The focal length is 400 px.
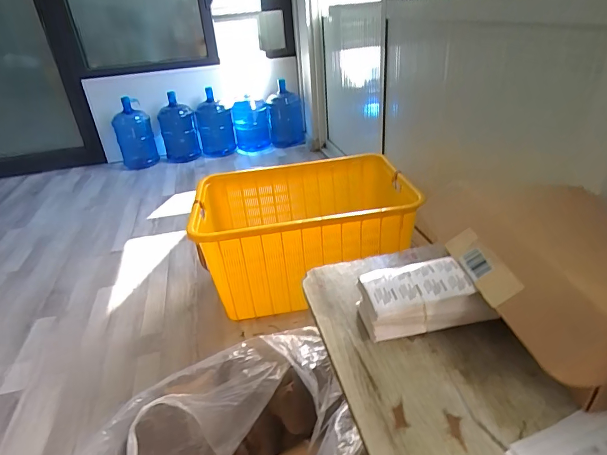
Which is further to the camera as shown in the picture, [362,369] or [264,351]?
[264,351]

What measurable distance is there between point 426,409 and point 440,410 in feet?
0.049

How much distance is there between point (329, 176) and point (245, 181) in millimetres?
359

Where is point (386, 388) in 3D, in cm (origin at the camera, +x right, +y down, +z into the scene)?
(10.3, 20.2, 49.7)

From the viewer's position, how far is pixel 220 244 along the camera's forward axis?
3.926 ft

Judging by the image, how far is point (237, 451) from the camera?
729mm

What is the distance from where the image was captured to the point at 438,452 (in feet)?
1.380

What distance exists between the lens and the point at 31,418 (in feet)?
3.906

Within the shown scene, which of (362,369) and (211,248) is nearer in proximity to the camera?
(362,369)

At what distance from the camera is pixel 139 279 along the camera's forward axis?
1.779 meters

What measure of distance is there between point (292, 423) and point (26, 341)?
111.9 cm

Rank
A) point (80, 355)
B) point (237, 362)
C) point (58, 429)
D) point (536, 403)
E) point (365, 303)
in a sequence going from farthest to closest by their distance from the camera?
1. point (80, 355)
2. point (58, 429)
3. point (237, 362)
4. point (365, 303)
5. point (536, 403)

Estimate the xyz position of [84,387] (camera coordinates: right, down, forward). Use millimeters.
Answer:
(-702, 515, 1274)

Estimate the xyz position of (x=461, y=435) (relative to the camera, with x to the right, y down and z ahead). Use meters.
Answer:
(0.174, 0.229, 0.436)

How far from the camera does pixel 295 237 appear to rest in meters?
1.247

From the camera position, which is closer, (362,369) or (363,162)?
(362,369)

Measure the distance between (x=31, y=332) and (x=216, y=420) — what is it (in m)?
1.089

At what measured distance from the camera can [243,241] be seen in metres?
1.210

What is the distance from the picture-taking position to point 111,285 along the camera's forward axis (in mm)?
1705

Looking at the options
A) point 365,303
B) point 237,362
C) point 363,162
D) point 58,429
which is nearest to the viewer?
point 365,303

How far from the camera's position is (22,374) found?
1.289 m

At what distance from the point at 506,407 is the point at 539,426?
1.41 inches

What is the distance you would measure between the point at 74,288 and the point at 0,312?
0.909 ft
